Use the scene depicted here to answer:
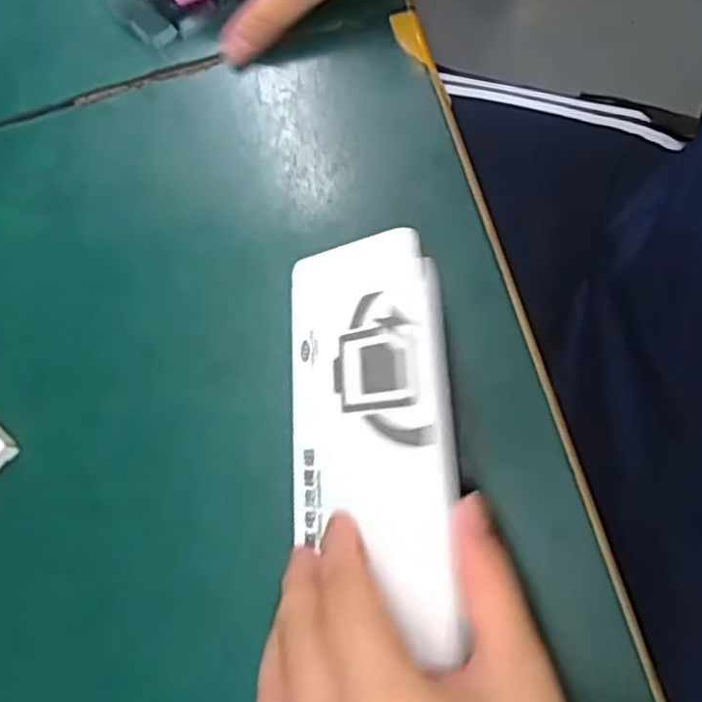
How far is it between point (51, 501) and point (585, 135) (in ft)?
1.28

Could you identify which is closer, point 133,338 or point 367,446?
point 367,446

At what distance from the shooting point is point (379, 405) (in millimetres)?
306

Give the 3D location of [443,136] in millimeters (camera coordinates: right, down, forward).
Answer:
(47, -109, 367)

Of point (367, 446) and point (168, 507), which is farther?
point (168, 507)

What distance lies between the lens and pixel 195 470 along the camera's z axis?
35.9 cm

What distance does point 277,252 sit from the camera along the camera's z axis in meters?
0.37

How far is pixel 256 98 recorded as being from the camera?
14.76 inches

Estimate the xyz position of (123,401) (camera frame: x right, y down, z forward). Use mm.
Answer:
(-102, 19, 362)

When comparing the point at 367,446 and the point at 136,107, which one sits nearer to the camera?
the point at 367,446

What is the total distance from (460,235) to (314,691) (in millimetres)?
199

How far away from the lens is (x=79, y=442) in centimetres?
36.1

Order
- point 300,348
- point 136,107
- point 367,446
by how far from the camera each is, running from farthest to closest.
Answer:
point 136,107
point 300,348
point 367,446

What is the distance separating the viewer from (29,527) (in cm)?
35.9

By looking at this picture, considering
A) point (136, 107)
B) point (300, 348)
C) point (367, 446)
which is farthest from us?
point (136, 107)

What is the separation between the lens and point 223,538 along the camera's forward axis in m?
0.36

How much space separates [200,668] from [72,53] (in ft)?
0.98

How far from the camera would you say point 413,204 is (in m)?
0.36

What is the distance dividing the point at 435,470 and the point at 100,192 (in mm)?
218

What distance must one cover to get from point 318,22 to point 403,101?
0.06 meters

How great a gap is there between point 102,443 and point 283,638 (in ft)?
0.41

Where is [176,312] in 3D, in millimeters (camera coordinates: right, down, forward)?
(-81, -21, 367)

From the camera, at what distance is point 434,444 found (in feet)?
0.96
